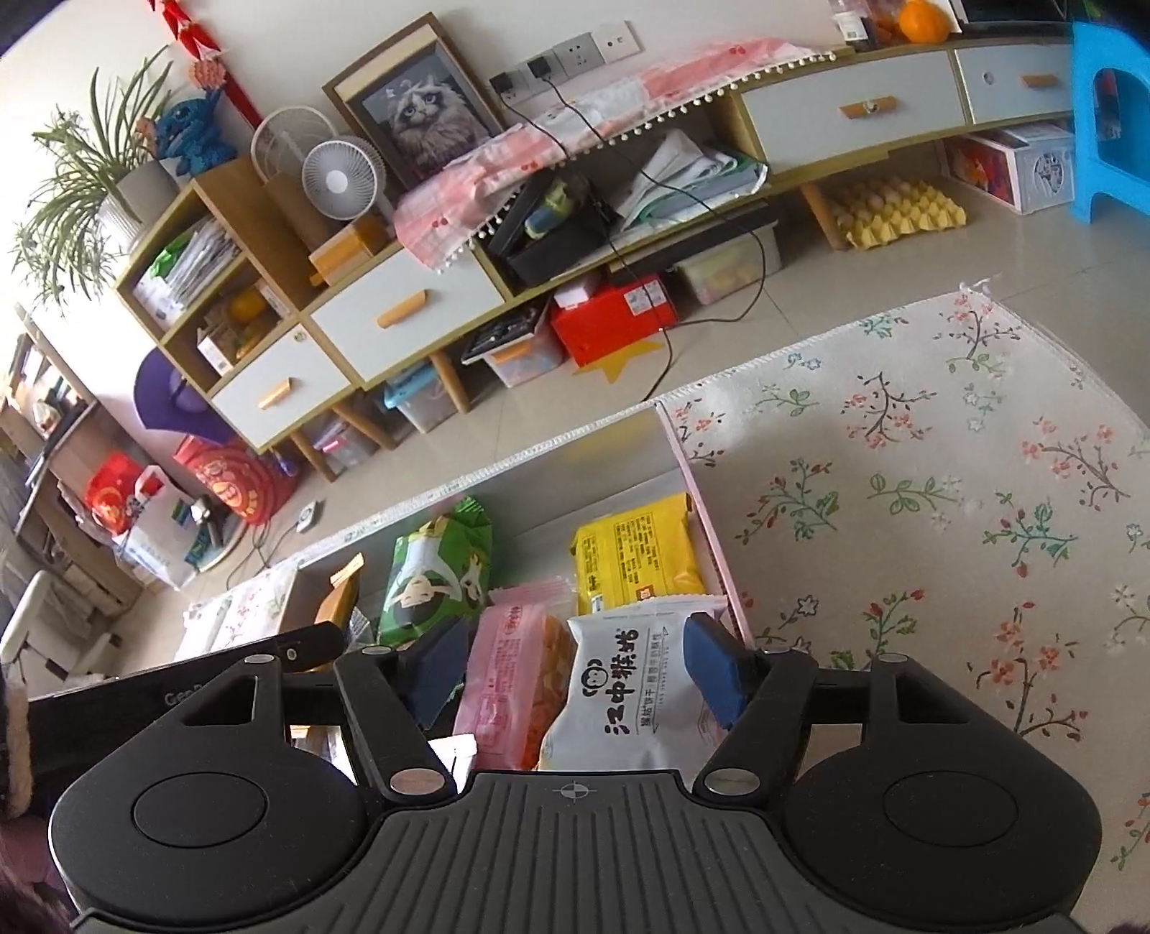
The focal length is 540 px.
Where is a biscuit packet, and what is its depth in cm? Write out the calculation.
Location: (632, 556)
Endpoints: (576, 563), (690, 543)
Size in pixels = √((690 − 576)² + (563 − 543)²) = 116 px
Actual size ≈ 5.3 cm
Depth = focal length × actual size ÷ size in pixels = 540 × 5.3 ÷ 116 = 24.7 cm
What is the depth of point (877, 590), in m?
0.18
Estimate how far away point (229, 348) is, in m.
1.03
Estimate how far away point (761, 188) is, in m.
0.77
